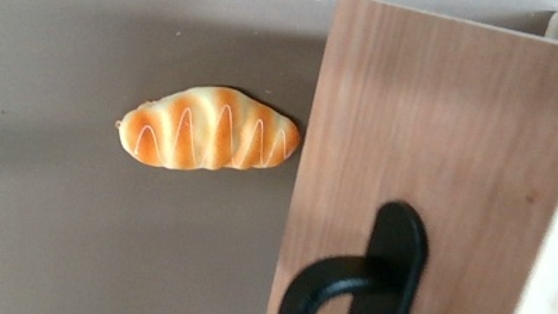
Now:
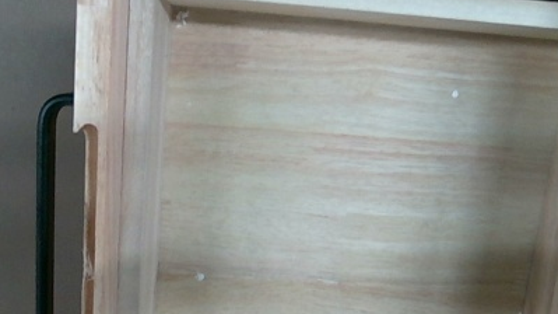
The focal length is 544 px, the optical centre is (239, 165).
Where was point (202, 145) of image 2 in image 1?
hidden
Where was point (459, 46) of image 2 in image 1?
out of view
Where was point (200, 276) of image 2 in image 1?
out of view
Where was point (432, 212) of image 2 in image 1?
out of view
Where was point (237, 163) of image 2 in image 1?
hidden
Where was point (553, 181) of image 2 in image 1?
out of view
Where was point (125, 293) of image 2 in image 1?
out of view
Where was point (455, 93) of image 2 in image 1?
out of view
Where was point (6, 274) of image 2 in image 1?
out of view
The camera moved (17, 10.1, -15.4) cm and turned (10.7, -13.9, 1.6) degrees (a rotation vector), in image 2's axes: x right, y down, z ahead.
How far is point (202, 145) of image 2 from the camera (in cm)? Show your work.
In image 1: hidden, so can't triangulate
Depth ≈ 36.0 cm
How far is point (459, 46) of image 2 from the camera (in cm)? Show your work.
In image 1: out of view, so can't triangulate
Depth ≈ 34.7 cm
